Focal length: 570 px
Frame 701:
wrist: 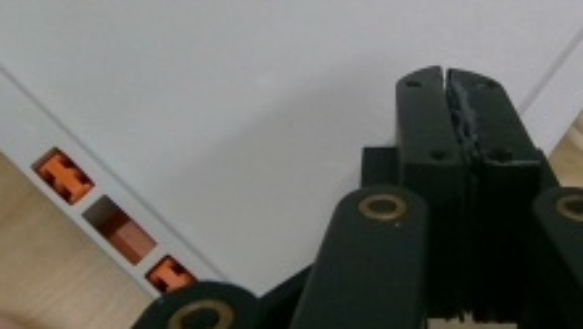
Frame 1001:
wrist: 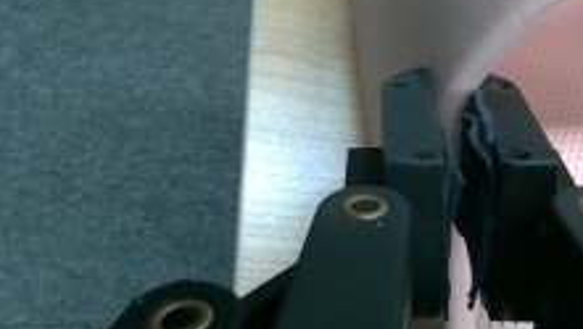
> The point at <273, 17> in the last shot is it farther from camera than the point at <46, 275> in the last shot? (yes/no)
No.
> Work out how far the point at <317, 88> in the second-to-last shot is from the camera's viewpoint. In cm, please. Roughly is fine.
10
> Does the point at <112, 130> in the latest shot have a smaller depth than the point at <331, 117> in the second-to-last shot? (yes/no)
No.
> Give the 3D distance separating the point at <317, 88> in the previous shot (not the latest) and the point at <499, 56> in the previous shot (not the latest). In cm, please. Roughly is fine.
4
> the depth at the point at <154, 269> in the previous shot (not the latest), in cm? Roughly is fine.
10
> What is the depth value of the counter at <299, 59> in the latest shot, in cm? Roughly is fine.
15
